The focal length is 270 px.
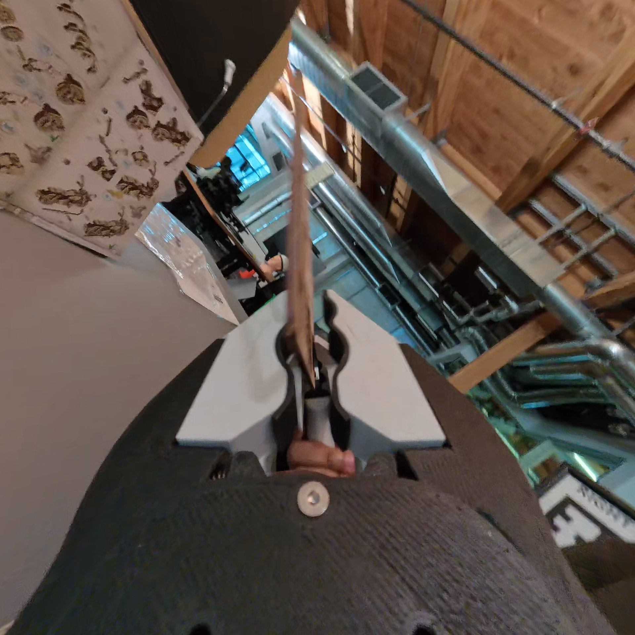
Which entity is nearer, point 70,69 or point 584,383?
point 70,69

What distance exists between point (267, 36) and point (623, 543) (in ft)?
2.176

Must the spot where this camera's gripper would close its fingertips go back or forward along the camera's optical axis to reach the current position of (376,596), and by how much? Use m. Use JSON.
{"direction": "back", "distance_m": 0.113}

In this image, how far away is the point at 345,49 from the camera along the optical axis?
11.181 feet

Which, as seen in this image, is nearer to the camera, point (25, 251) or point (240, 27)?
point (25, 251)

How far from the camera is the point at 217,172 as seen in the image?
2.355m

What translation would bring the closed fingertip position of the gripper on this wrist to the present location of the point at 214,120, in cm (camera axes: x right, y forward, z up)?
(-12.1, 16.1, 21.7)

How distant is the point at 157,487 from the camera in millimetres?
55

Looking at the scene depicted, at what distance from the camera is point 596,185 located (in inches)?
87.60

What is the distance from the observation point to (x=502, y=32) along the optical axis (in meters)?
2.164

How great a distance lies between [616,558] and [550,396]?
3.647 metres

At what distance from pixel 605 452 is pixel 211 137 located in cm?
393.2

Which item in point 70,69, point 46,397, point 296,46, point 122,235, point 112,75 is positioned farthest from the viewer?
point 296,46

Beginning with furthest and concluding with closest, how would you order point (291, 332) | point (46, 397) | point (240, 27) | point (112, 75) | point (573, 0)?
point (573, 0) → point (240, 27) → point (112, 75) → point (46, 397) → point (291, 332)

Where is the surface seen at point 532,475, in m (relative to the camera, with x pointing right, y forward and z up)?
(2.751, 3.407, -2.024)

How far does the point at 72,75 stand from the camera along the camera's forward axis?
0.599ft

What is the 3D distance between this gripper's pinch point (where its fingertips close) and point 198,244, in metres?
0.670

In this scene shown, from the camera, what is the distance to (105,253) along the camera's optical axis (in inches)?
10.27

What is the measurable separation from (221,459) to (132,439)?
0.075ft

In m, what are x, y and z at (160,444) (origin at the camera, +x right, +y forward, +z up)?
(-0.037, 0.063, -0.030)

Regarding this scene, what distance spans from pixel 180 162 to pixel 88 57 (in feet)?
0.329

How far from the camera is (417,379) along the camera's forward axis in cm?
8.1

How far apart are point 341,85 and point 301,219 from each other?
3.894 meters

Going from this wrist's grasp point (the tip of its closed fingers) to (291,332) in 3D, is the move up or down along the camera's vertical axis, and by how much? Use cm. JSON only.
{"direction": "down", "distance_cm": 2.0}

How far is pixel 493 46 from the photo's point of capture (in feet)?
7.416

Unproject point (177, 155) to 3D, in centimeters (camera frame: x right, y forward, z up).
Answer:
(-14.5, 27.6, 16.8)

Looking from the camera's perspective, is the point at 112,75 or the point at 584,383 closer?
the point at 112,75
